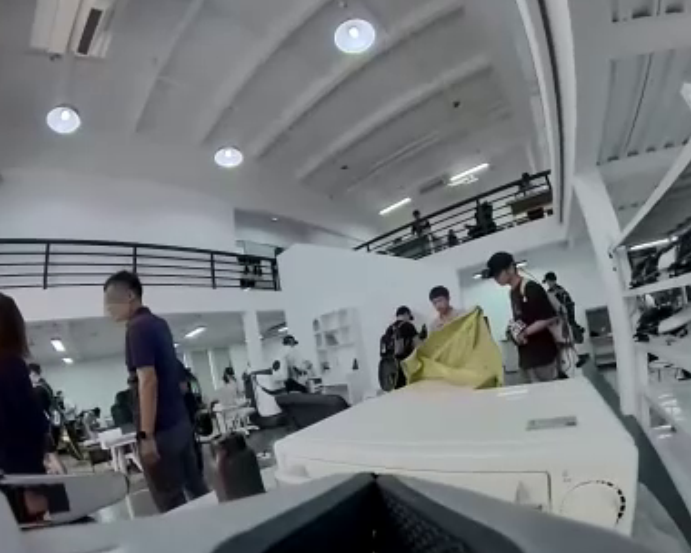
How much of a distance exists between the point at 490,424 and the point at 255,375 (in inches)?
193.76

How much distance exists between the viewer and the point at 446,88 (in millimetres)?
4764

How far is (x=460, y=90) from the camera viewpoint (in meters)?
4.766

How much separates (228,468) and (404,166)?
23.492 ft

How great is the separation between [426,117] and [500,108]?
1.569 m

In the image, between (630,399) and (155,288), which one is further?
(155,288)

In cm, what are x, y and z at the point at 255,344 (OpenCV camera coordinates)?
(-181.5, 130.3, 527.4)

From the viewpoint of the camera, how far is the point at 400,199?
23.642 feet

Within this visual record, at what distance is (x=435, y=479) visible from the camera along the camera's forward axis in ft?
0.637

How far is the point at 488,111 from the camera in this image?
16.791 ft

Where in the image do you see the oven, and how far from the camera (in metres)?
[477, 435], 0.210 metres

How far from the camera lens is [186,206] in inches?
207.00

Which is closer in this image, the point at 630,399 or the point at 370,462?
the point at 370,462

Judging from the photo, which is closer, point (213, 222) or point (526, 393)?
point (526, 393)

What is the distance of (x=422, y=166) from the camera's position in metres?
6.541

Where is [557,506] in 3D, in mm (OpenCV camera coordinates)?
(165, 172, 126)

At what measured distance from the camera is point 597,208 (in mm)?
1986

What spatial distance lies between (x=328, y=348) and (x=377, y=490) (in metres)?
4.948
